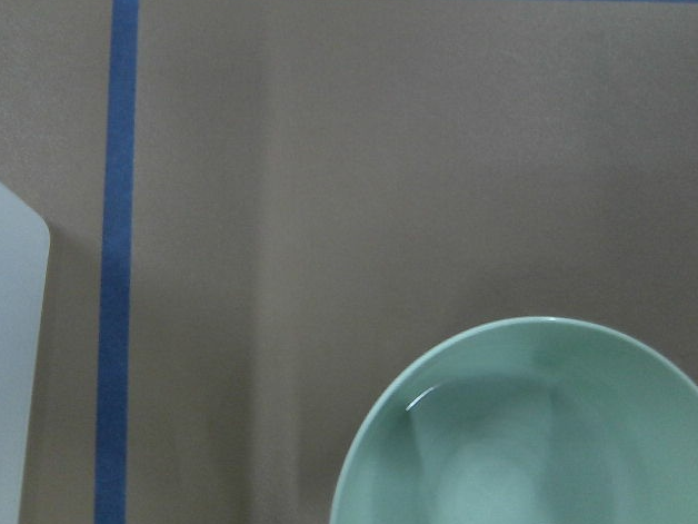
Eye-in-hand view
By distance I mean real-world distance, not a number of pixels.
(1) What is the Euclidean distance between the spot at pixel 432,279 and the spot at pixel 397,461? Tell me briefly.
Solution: Somewhere around 6.6 centimeters.
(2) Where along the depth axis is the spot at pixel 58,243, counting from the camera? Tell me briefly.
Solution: 18.6 centimeters.
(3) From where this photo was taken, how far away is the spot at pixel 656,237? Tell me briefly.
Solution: Close to 20.3 centimeters.
